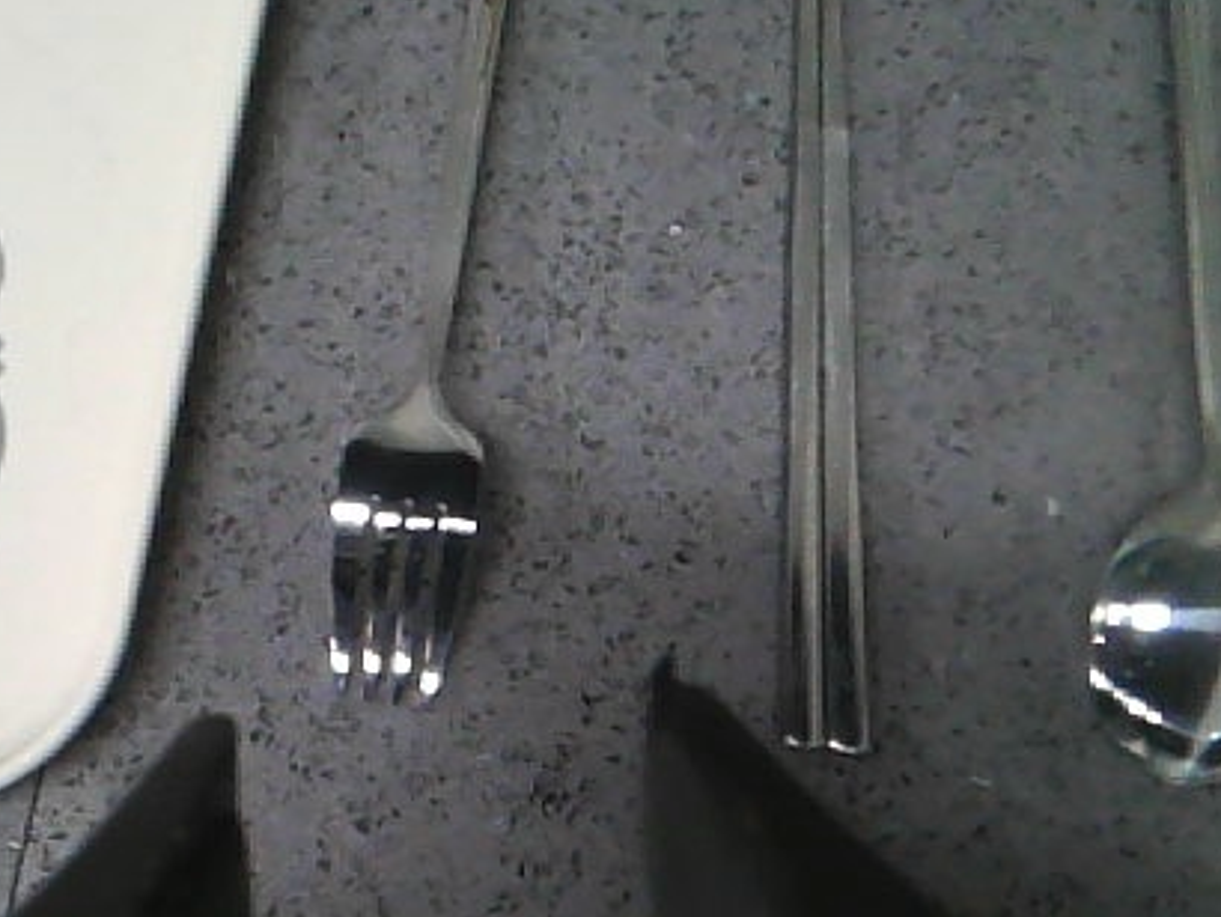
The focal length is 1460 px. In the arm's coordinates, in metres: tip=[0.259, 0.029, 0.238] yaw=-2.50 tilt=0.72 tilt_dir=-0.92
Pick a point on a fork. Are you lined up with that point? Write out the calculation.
Fork: pixel (406, 510)
Spot straight below the gripper: (467, 894)
Gap right in the image ≈ -0.009 m
Gap up in the image ≈ 0.059 m
Image right, in the arm's axes = (cos(yaw), sin(yaw)) = (cos(-2.50), sin(-2.50)) = (-0.801, -0.598)
Image up, in the arm's axes = (-sin(yaw), cos(yaw)) = (0.598, -0.801)
Move = gap right × image right + gap up × image up = -0.009 × (-0.801, -0.598) + 0.059 × (0.598, -0.801) = (0.042, -0.042) m
Goal = tip + move = (0.259, 0.029) + (0.042, -0.042) = (0.301, -0.013) m
Length of the move = √(0.042² + (-0.042)²) = 0.059 m
Lined up (within 0.02 m)? 0.059 ≥ 0.02, so no
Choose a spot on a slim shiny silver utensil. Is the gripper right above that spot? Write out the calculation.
Slim shiny silver utensil: pixel (823, 680)
Spot straight below the gripper: (467, 894)
Gap right in the image ≈ 0.060 m
Gap up in the image ≈ 0.032 m
Image right, in the arm's axes = (cos(yaw), sin(yaw)) = (cos(-2.50), sin(-2.50)) = (-0.801, -0.598)
Image up, in the arm's axes = (-sin(yaw), cos(yaw)) = (0.598, -0.801)
Move = gap right × image right + gap up × image up = 0.060 × (-0.801, -0.598) + 0.032 × (0.598, -0.801) = (-0.029, -0.062) m
Goal = tip + move = (0.259, 0.029) + (-0.029, -0.062) = (0.230, -0.033) m
Length of the move = √((-0.029)² + (-0.062)²) = 0.068 m
Lined up (within 0.02 m)? 0.068 ≥ 0.02, so no
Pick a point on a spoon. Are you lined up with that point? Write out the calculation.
Spoon: pixel (1207, 644)
Spot straight below the gripper: (467, 894)
Gap right in the image ≈ 0.122 m
Gap up in the image ≈ 0.036 m
Image right, in the arm's axes = (cos(yaw), sin(yaw)) = (cos(-2.50), sin(-2.50)) = (-0.801, -0.598)
Image up, in the arm's axes = (-sin(yaw), cos(yaw)) = (0.598, -0.801)
Move = gap right × image right + gap up × image up = 0.122 × (-0.801, -0.598) + 0.036 × (0.598, -0.801) = (-0.076, -0.102) m
Goal = tip + move = (0.259, 0.029) + (-0.076, -0.102) = (0.183, -0.073) m
Length of the move = √((-0.076)² + (-0.102)²) = 0.127 m
Lined up (within 0.02 m)? 0.127 ≥ 0.02, so no
